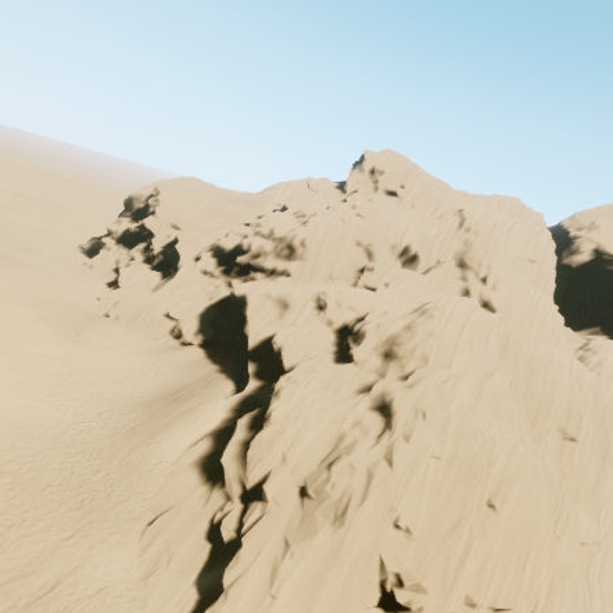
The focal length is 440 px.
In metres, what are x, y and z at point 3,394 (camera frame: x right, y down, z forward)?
(-16.80, 4.96, 27.36)

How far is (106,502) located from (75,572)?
3.66 m

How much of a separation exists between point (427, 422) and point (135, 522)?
548 inches

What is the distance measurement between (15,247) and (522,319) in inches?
2445

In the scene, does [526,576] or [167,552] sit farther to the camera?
[167,552]

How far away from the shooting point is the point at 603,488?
27.4m

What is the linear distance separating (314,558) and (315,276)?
30.1m

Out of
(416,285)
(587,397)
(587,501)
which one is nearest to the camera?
(587,501)

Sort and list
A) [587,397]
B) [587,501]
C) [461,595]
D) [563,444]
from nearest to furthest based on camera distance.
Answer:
1. [461,595]
2. [587,501]
3. [563,444]
4. [587,397]

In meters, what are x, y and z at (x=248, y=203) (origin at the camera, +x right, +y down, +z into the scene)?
(-8.08, -15.43, 67.79)

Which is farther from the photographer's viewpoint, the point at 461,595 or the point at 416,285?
the point at 416,285

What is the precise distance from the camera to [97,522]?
20.6 metres

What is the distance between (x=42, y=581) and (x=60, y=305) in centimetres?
3016

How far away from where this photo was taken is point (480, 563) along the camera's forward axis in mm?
16491

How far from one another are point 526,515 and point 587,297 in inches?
1903

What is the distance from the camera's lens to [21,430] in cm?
2552

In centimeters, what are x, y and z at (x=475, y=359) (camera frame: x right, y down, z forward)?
(1108, 346, 2775)

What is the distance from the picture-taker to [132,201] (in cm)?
7026

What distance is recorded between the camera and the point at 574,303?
56182mm

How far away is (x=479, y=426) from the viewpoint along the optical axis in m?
20.5

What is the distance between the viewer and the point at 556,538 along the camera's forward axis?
19.1 metres

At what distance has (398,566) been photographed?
16.8 m

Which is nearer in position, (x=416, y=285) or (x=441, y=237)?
(x=416, y=285)
